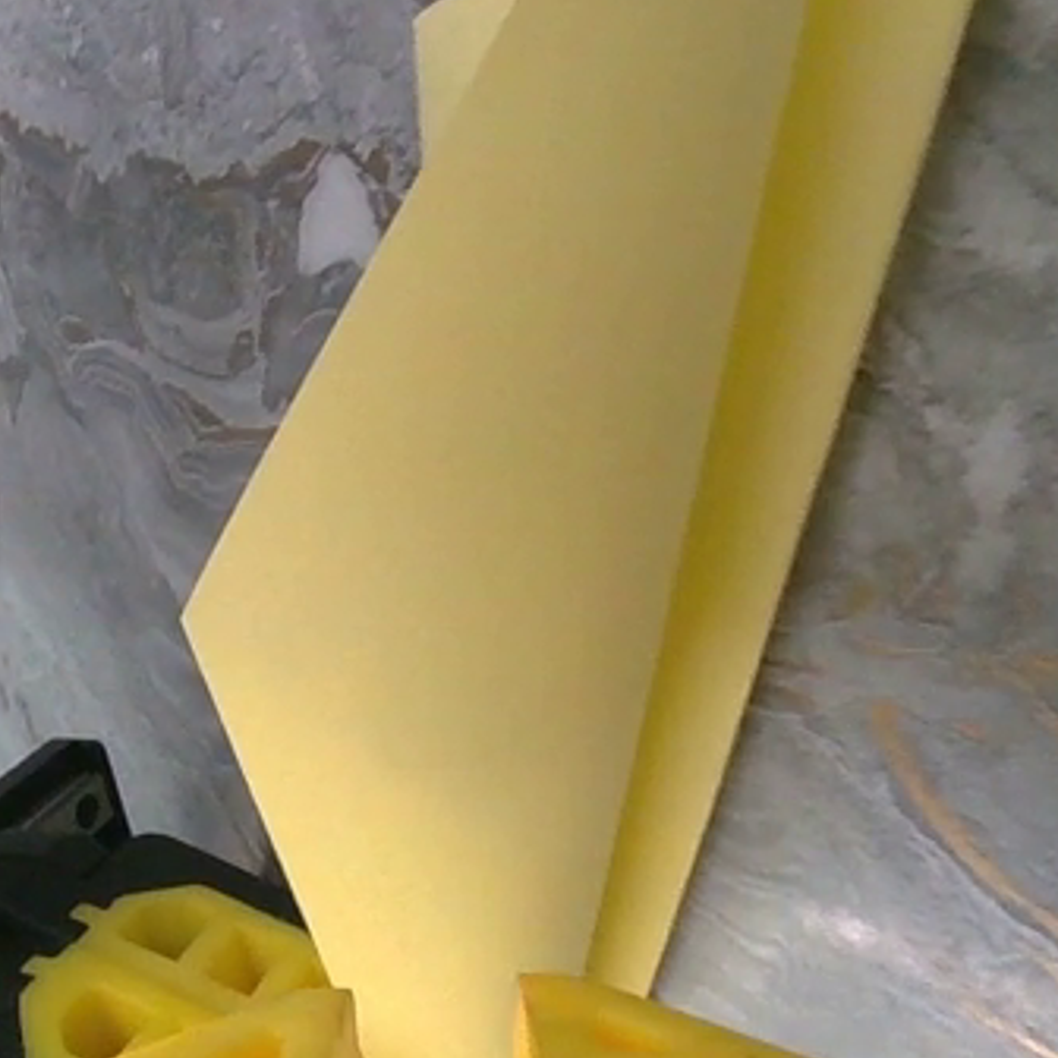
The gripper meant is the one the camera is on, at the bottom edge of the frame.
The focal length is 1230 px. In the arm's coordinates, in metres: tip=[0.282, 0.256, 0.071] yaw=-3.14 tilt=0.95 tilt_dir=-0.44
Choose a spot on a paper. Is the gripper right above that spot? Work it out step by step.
Paper: at (486, 602)
Going straight down, the gripper lands at: (852, 879)
Offset right in the image ≈ -0.020 m
Offset up in the image ≈ 0.030 m
Image right, in the arm's axes = (cos(yaw), sin(yaw)) = (cos(-3.14), sin(-3.14)) = (-1.000, -0.002)
Image up, in the arm's axes = (-sin(yaw), cos(yaw)) = (0.002, -1.000)
Move = offset right * image right + offset up * image up = -0.020 * (-1.000, -0.002) + 0.030 * (0.002, -1.000) = (0.020, -0.030) m
Target = tip + move = (0.282, 0.256) + (0.020, -0.030) = (0.302, 0.226) m
Distance to move = sqrt(0.020^2 + (-0.030)^2) = 0.036 m
Lined up (within 0.02 m)? 0.036 >= 0.02, so no
